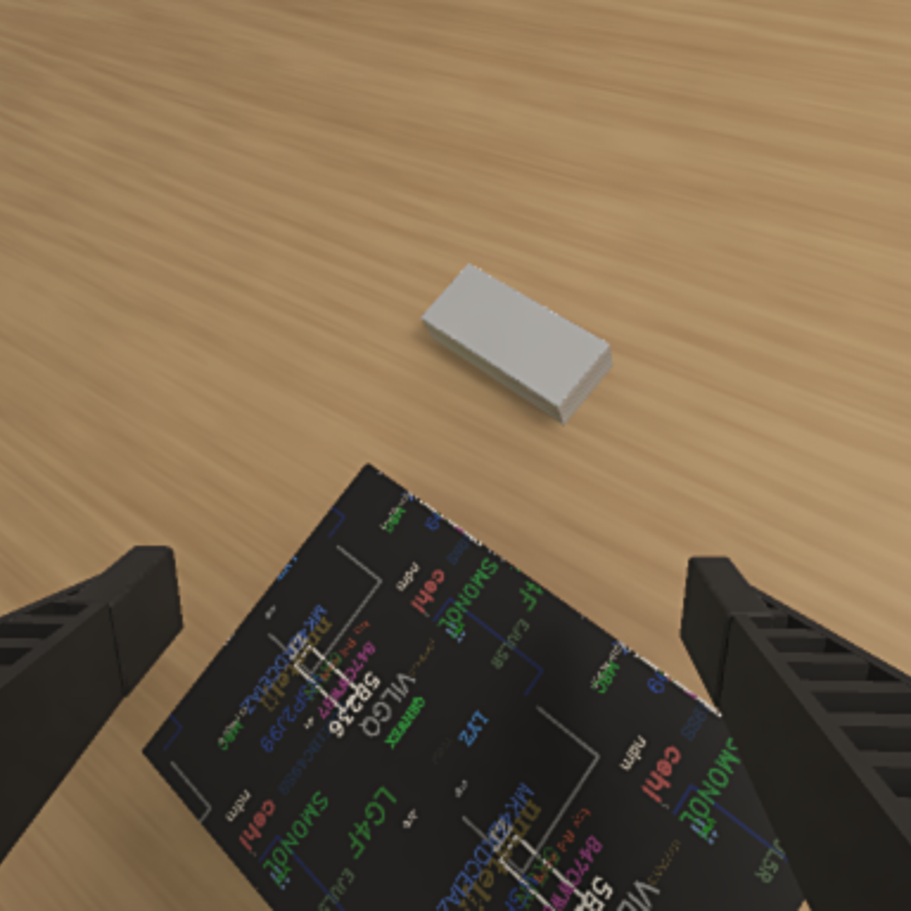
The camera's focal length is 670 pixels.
The block lies at roughly 25 centimeters from the camera.
To line up with pixel x=266, y=610, the gripper must shift left.
Measured sideways from the fingers, the position of the block is 2 centimeters to the right.
The remaining forward travel before the fingers are even with the book is 5 centimeters.
You point straight at the book after moving 0 centimeters to the right and 7 centimeters down.
Along the gripper's own axes, pixel x=416, y=207 is offset from the fingertips by 2 centimeters to the left, 8 centimeters up and 21 centimeters forward.
The forward offset of pixel x=266, y=610 from the gripper's fingertips along the gripper's axis is 8 centimeters.
